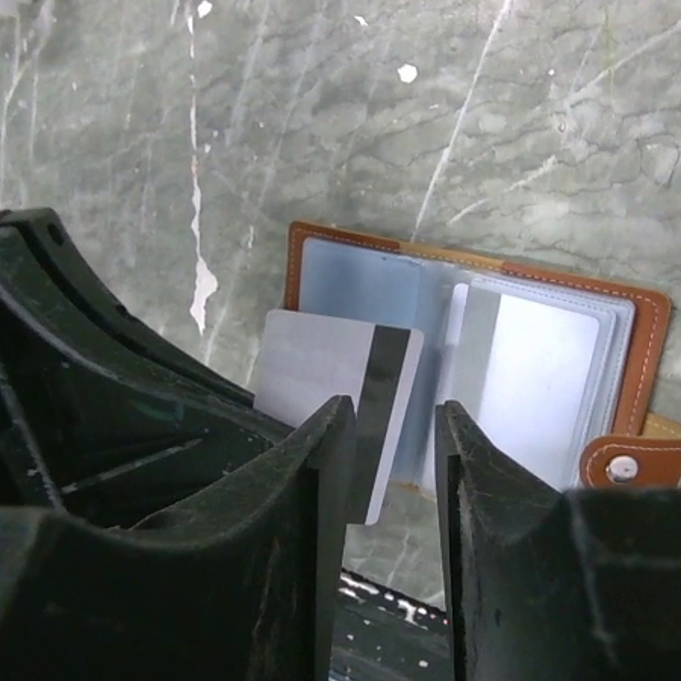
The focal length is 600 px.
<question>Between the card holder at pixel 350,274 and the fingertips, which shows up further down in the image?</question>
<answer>The fingertips.</answer>
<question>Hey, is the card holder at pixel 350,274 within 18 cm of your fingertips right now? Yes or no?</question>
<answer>Yes.</answer>
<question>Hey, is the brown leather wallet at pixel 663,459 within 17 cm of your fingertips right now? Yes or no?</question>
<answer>Yes.</answer>
